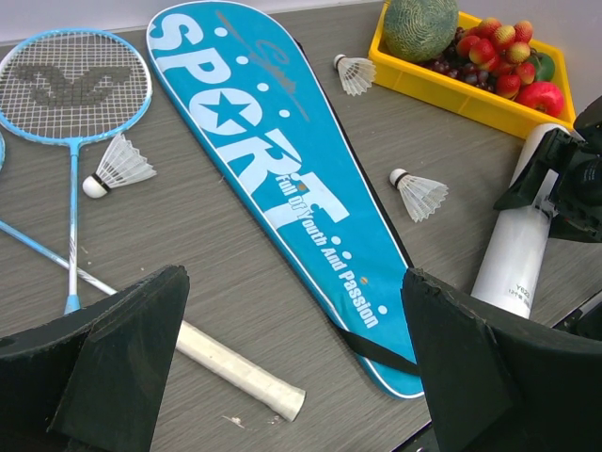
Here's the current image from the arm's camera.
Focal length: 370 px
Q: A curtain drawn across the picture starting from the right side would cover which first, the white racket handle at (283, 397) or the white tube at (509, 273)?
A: the white tube
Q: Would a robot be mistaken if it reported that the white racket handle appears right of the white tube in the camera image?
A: yes
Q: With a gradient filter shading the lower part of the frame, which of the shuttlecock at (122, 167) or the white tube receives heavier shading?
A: the white tube
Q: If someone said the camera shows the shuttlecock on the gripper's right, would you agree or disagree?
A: disagree
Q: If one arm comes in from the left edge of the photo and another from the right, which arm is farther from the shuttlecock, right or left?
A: right
